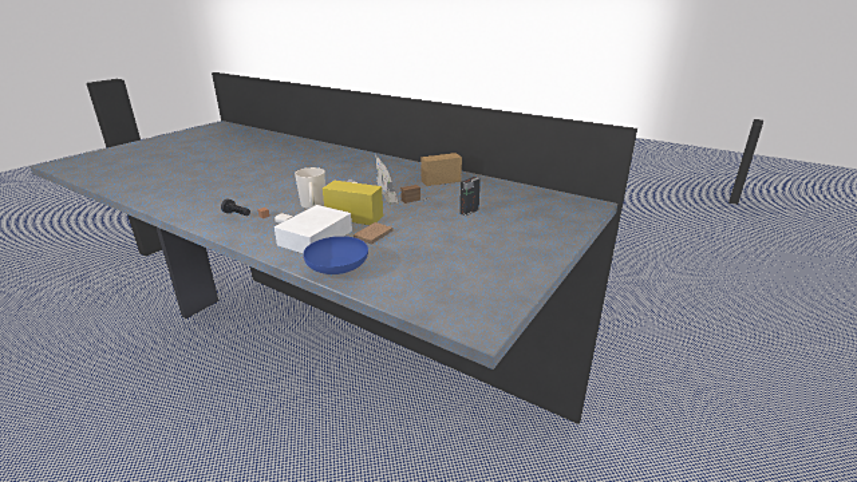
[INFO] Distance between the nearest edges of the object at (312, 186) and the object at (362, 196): 4 centimeters
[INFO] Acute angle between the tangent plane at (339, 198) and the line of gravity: 0°
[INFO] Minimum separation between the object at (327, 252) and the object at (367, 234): 5 centimeters
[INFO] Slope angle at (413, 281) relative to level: 0°
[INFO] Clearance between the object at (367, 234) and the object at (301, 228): 3 centimeters
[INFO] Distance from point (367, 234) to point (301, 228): 15 centimeters
